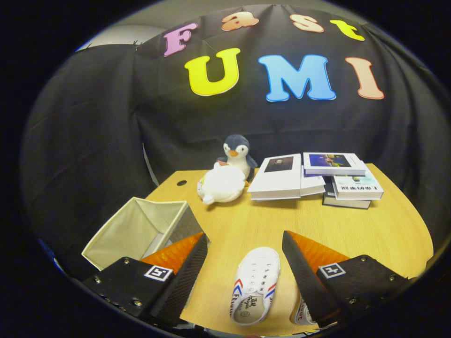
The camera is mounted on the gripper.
Prompt: To get the penguin plush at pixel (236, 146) onto the shoe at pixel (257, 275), is the required image direction down or up?
A: down B: up
Response: A: down

Prompt: How does the penguin plush compare with the shoe in distance from the camera? Select closer or farther.
A: closer B: farther
Response: B: farther

Prompt: For the storage box at pixel (148, 224) to end up at the shoe, does it shift right or left?
A: left B: right
Response: B: right

Prompt: right or left: where does the storage box at pixel (148, 224) have to go to get to the penguin plush?
A: right B: left
Response: A: right

Prompt: quick one: does the storage box at pixel (148, 224) move right or left to get to the white plush toy?
A: right B: left
Response: A: right

Prompt: Is the white plush toy too wide to fit in the gripper, which opens to 7.1 cm?
A: Yes B: No
Response: A: Yes

Prompt: Compared with the white plush toy, is the shoe down or up in the picture?
A: up B: down
Response: B: down

